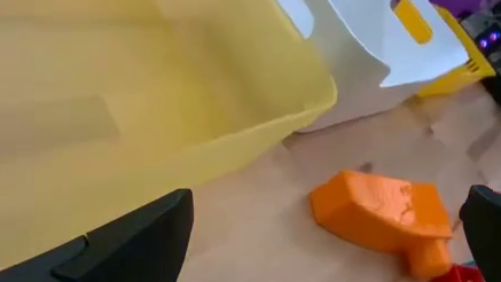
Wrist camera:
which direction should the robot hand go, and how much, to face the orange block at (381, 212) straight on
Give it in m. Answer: right 0.04, then down 0.06
